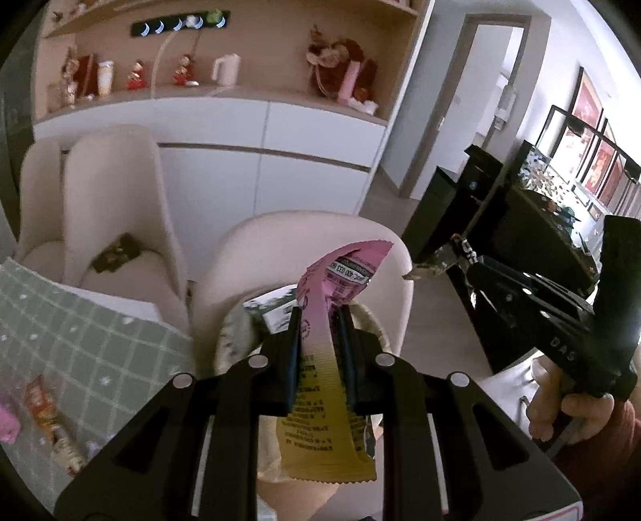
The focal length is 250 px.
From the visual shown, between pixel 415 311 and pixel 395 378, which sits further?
pixel 415 311

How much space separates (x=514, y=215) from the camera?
126.7 centimetres

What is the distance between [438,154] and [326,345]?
279.4 cm

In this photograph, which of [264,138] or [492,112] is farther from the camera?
[492,112]

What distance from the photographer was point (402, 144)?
2.458m

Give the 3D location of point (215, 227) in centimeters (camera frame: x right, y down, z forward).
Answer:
(-44.5, -12.6, 99.7)

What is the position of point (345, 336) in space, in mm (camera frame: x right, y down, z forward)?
(11, 32, 95)

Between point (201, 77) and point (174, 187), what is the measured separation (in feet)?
1.658

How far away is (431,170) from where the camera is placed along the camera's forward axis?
2434mm

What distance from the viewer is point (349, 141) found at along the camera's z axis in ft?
2.685

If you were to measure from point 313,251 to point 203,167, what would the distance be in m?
0.693

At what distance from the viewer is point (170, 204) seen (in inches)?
34.75

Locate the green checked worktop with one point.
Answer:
(80,352)

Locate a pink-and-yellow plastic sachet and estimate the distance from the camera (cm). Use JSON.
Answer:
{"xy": [324, 376], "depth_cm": 8.6}

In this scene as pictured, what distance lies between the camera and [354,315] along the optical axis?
0.359 meters

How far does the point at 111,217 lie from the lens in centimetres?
63.3

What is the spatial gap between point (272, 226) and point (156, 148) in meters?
0.611

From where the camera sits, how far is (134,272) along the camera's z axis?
0.688 m

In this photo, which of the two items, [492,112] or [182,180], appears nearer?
[182,180]
